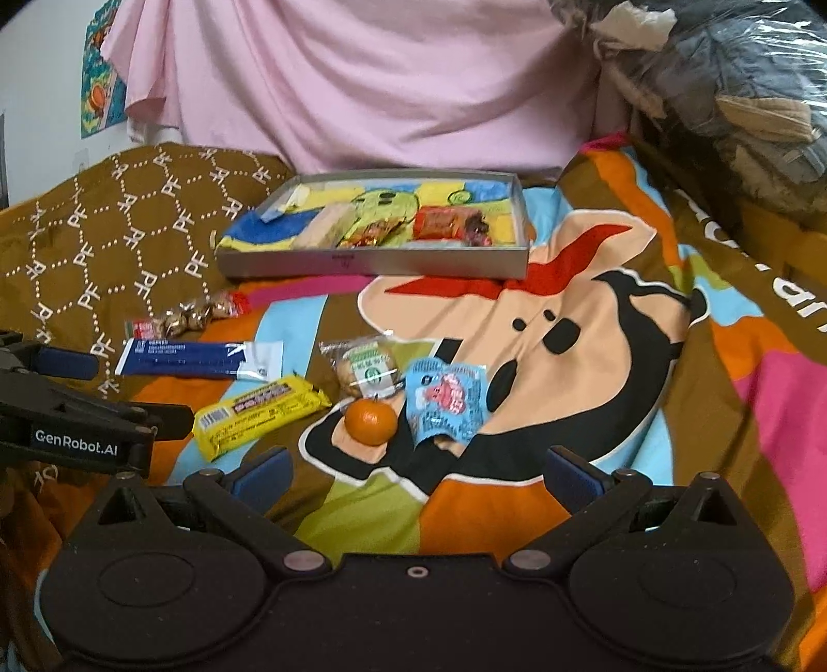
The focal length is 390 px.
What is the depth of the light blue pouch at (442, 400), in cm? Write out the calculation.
Actual size ≈ 6.2 cm
Opposite edges: (406, 400), (486, 400)
Apparent size = 486 − 406 = 80 px
Distance from the camera = focal length × actual size / apparent size = 390 × 6.2 / 80 = 30.2 cm
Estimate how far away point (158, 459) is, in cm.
23.4
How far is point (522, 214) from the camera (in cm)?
42.3
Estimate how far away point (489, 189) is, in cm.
52.5
